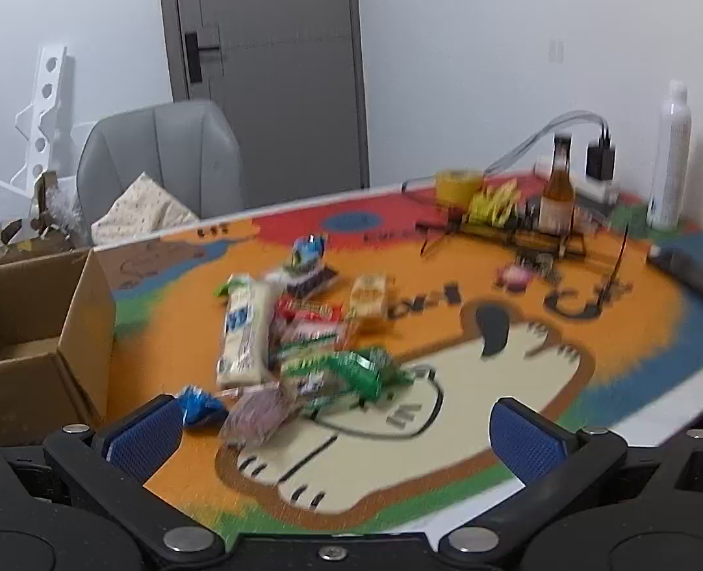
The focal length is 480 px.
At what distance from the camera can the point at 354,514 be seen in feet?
0.979

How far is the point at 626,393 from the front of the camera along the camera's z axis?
0.372 meters

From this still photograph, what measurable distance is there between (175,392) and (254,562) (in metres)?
0.396

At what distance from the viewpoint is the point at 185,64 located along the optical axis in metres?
1.917

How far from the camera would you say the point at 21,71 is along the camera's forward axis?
5.383ft

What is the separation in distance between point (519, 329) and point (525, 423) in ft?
1.255

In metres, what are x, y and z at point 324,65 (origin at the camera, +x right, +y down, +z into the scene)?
(-0.121, -1.042, 2.132)

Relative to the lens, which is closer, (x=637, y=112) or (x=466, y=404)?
(x=466, y=404)

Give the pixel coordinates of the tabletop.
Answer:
[448, 439]

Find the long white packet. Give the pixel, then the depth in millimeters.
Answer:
(244, 332), 422 millimeters

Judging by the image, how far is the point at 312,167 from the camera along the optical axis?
7.682 feet

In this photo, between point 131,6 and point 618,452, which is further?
point 131,6

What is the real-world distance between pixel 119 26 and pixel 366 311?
1.996 metres

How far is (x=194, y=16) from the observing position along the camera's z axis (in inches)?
72.10

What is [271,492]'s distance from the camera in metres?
0.316

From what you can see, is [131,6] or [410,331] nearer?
[410,331]

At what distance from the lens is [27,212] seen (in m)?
1.728

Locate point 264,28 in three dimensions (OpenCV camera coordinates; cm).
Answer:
(-38.5, -117.0, 196.2)

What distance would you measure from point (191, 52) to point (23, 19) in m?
0.831
